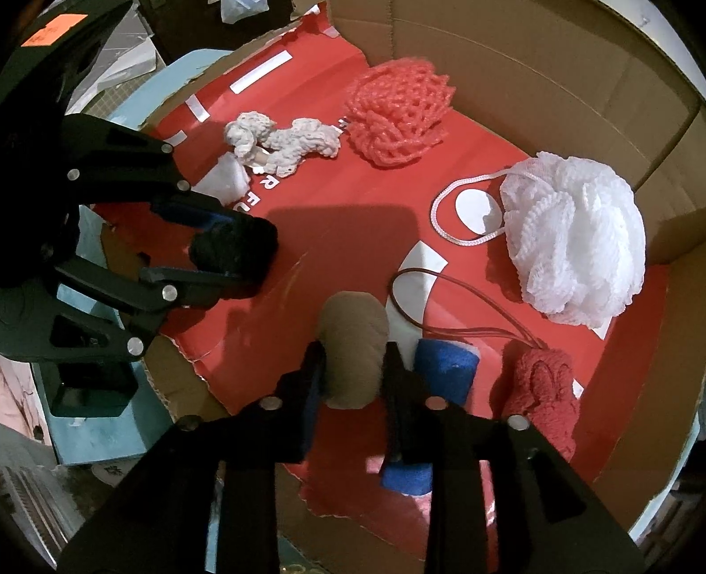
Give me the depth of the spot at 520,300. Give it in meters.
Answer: 0.130 m
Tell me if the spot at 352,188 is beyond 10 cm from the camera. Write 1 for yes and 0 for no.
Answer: 1
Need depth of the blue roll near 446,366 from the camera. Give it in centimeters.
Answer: 11.2 cm
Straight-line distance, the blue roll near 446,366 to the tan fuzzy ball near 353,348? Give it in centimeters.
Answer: 4.4 cm
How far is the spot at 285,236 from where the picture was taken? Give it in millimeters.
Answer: 153 mm
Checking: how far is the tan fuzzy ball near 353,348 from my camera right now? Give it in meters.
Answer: 0.102 m
